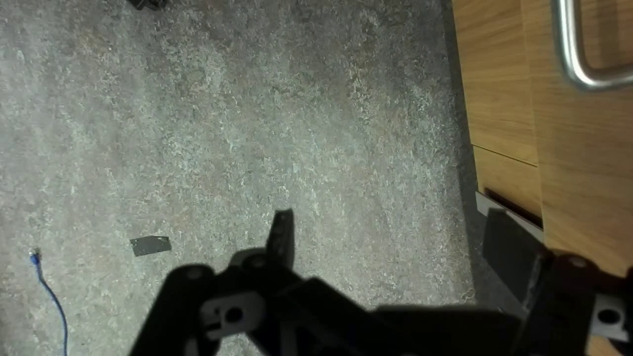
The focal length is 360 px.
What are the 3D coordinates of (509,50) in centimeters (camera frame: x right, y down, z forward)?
(29.6, -20.0, 56.3)

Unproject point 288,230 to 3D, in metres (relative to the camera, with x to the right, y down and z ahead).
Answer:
(-0.012, 0.020, 0.140)

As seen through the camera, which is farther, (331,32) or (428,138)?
(428,138)

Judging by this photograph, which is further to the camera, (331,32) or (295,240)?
(295,240)

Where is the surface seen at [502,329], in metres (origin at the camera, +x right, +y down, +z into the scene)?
(0.045, 0.037, 0.089)

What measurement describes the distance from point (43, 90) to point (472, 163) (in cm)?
103.9

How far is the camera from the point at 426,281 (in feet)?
3.176

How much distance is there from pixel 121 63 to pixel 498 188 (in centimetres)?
86.7

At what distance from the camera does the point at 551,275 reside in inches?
4.07

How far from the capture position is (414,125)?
878mm

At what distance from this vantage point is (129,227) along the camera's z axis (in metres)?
0.931

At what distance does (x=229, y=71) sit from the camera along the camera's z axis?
84.6 cm

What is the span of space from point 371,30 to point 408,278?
0.629 m

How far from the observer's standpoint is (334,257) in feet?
3.120

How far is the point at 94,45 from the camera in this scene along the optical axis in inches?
32.63

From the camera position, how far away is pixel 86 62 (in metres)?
0.837

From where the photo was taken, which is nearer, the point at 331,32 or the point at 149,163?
the point at 331,32

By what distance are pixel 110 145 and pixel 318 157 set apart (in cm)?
50.6

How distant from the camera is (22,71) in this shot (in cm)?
83.9

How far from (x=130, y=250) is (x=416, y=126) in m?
0.794

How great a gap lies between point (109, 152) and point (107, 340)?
53.3 cm
